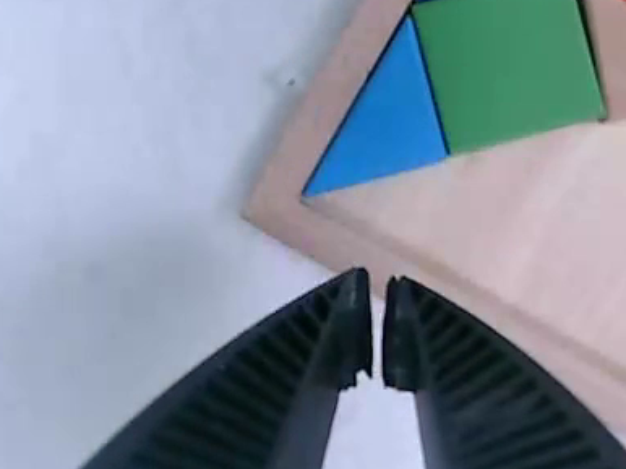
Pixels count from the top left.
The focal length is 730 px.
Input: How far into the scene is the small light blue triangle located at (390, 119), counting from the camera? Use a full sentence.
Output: The picture puts the small light blue triangle located at (390, 119) at a depth of 176 mm.
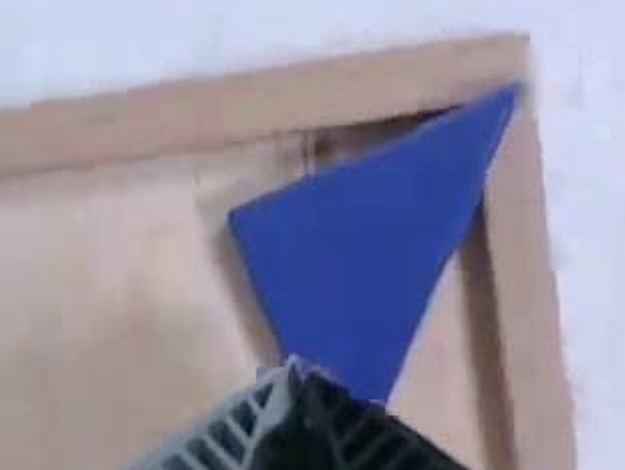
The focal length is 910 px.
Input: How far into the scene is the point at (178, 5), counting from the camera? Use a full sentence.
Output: The picture puts the point at (178, 5) at a depth of 139 mm.
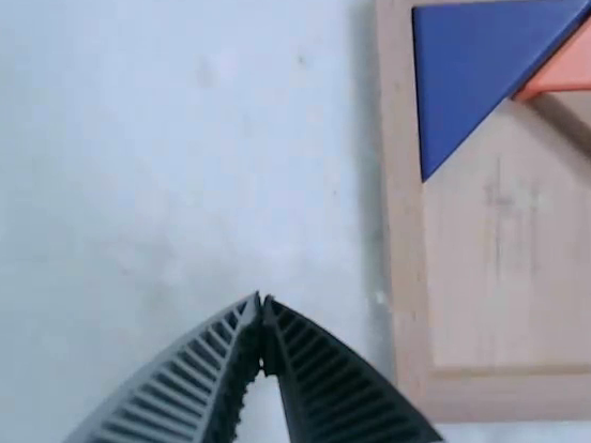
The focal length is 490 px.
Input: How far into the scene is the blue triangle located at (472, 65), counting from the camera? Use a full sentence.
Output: The picture puts the blue triangle located at (472, 65) at a depth of 127 mm.
